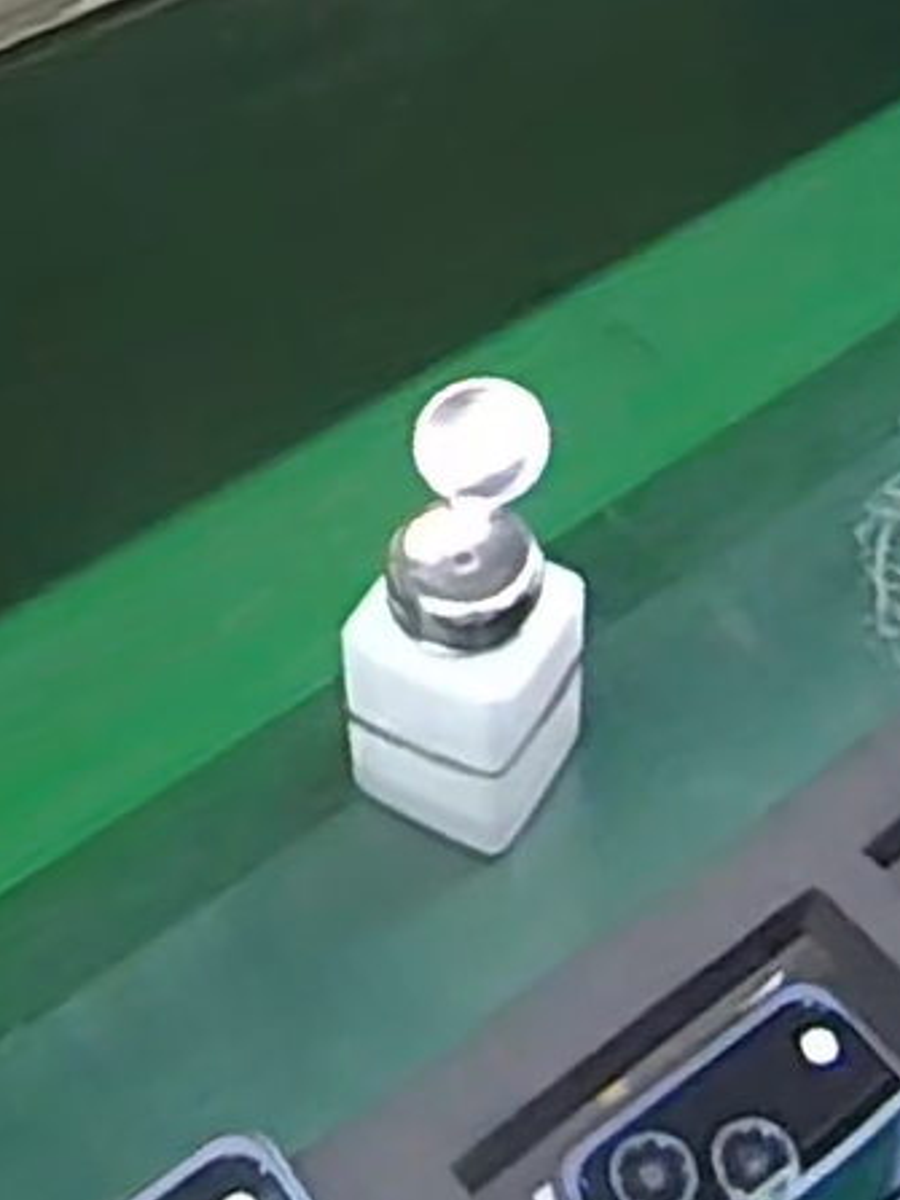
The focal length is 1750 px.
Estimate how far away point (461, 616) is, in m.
0.46
